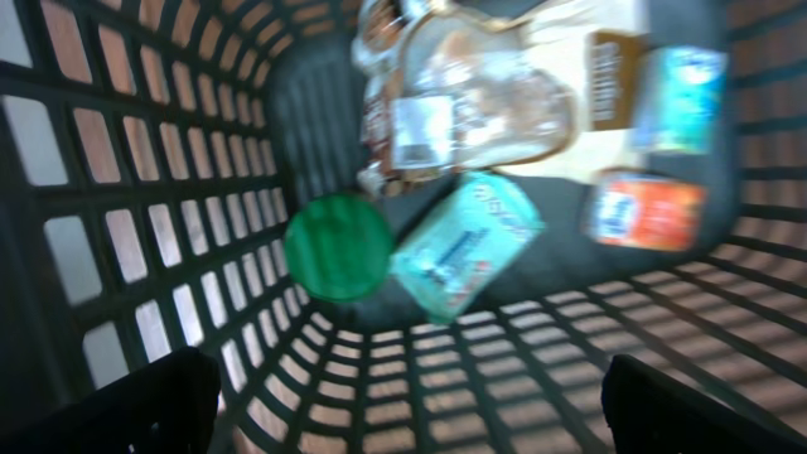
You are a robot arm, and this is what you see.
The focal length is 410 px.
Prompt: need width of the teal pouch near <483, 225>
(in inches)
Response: 2.7 inches

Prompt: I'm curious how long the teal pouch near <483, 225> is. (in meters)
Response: 0.115 meters

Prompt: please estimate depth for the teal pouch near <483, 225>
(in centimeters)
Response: 30.6 centimeters

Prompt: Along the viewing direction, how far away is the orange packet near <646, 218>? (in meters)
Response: 0.309 meters

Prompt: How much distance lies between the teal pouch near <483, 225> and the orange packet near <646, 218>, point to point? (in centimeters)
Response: 12.5 centimeters

